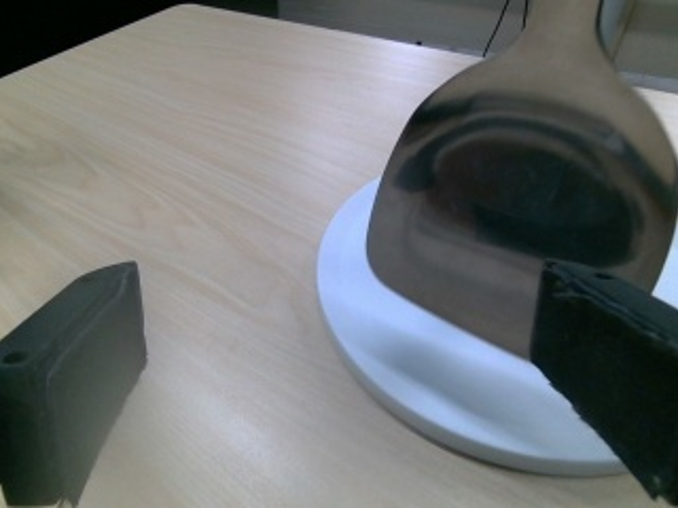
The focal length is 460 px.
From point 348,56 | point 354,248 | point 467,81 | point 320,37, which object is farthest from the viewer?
point 320,37

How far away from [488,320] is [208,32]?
52.2 centimetres

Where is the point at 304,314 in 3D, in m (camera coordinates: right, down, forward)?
(-0.020, 0.033, 0.253)

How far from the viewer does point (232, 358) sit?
0.767ft

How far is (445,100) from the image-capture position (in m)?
0.19

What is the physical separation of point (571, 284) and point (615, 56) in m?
1.61

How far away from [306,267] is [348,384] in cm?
8.1

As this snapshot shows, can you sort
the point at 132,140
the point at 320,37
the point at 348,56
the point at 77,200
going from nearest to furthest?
the point at 77,200
the point at 132,140
the point at 348,56
the point at 320,37

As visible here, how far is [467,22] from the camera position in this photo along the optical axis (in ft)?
5.05

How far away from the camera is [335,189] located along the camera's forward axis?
1.085ft

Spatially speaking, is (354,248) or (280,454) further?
(354,248)

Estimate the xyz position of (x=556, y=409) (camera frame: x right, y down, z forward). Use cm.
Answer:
(9.2, 6.6, 20.4)

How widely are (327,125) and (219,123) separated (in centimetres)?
9.7

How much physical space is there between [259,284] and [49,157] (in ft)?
0.83

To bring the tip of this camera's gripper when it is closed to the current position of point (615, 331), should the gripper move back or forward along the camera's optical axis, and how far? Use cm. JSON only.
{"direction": "back", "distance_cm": 3.3}

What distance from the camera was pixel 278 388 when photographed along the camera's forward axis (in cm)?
22.3

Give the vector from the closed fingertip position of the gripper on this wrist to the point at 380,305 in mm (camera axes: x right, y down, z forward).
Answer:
(23, 21, 131)

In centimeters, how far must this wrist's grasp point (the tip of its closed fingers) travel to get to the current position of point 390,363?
11.9

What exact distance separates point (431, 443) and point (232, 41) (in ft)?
1.67

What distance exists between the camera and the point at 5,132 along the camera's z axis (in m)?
0.41

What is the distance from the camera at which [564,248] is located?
0.18 meters

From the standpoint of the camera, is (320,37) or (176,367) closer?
(176,367)

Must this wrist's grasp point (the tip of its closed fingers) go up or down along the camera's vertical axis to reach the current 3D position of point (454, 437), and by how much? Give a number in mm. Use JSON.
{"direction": "down", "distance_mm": 71}

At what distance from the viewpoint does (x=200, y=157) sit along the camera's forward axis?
36.6 centimetres

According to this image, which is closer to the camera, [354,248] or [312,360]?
[312,360]

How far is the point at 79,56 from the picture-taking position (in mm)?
540

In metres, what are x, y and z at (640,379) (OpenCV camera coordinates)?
(0.047, 0.020, 0.076)
